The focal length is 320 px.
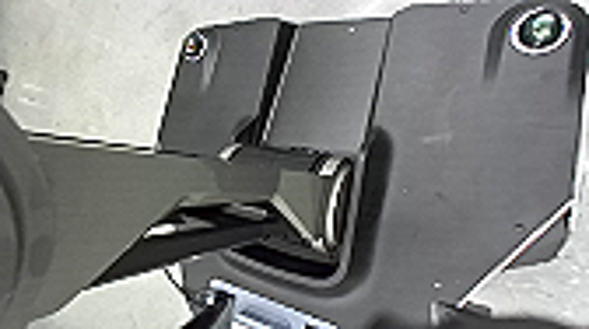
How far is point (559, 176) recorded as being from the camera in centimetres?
34.0

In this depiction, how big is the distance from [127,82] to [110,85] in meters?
0.101

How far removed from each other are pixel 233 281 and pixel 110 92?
1.013 metres

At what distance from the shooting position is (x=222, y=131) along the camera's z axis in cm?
55.9

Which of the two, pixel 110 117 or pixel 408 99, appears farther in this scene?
pixel 110 117

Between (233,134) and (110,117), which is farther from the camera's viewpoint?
(110,117)

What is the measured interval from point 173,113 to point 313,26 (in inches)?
12.44

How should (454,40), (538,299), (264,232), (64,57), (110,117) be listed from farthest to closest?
(64,57), (110,117), (538,299), (454,40), (264,232)

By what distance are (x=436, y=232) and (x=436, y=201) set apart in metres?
0.037

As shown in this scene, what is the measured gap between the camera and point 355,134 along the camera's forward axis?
472mm

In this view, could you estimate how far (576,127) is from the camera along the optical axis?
0.340 metres

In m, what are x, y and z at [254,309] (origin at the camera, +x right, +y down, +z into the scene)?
(-0.058, 0.213, 0.462)

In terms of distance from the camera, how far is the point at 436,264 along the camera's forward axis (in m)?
0.369

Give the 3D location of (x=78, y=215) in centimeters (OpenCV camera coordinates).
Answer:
(-9.6, 2.3, 14.1)

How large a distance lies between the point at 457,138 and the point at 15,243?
1.347 ft

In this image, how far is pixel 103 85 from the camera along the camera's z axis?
1196mm

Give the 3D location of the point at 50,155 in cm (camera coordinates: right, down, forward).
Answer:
(-10.5, -0.4, 13.7)

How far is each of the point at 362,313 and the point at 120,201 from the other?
0.331 meters

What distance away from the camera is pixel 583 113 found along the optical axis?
34.1 cm

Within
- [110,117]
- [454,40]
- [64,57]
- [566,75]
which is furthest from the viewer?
[64,57]

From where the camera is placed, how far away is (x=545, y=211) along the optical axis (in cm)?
33.8

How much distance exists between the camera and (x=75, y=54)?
4.246 feet

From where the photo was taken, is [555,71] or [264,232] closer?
[264,232]
